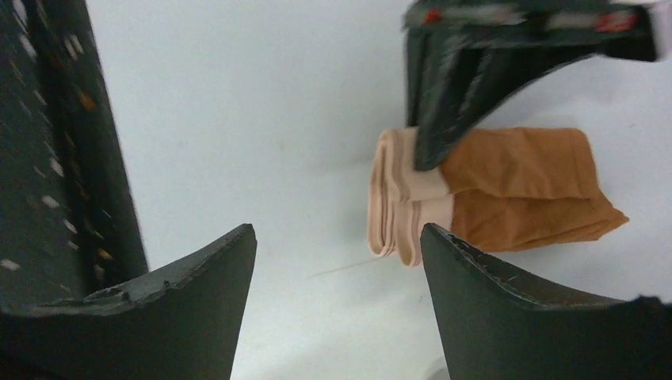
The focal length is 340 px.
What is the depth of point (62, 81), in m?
0.21
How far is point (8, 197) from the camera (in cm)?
18.9
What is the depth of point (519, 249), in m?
0.27
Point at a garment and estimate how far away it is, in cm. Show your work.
Position in the image: (516, 186)
Endpoints: (497, 129), (498, 252)
Apparent size = √((498 - 497)² + (252 - 129)²) = 123 px
True size ≈ 9.0 cm
Depth = focal length · true size / apparent size = 340 · 9.0 / 123 = 24.9 cm
